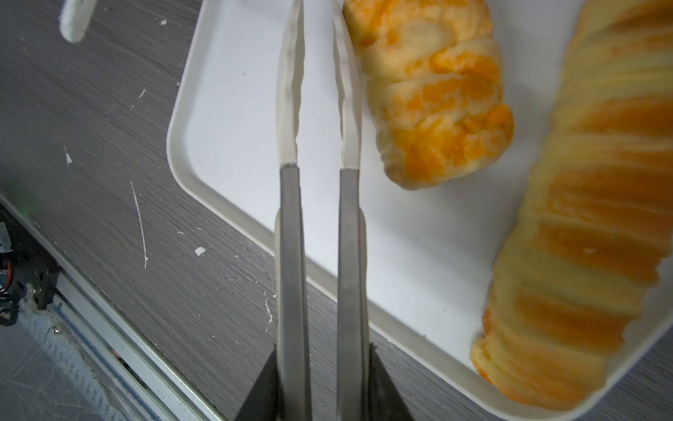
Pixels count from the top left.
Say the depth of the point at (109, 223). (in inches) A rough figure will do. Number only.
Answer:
10
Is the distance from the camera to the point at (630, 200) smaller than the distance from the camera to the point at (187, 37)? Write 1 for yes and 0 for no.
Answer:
1
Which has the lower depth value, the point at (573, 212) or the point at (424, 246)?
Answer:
point at (573, 212)
